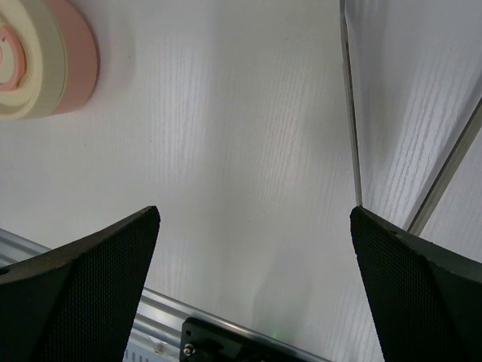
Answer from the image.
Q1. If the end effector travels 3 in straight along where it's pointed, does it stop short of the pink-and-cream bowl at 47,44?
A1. Yep

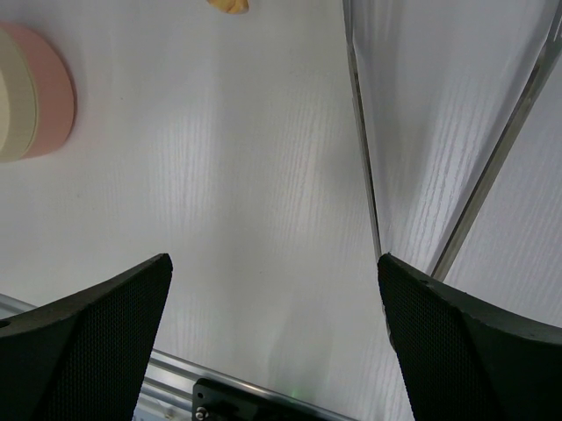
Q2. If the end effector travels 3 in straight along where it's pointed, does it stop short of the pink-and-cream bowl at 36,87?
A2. Yep

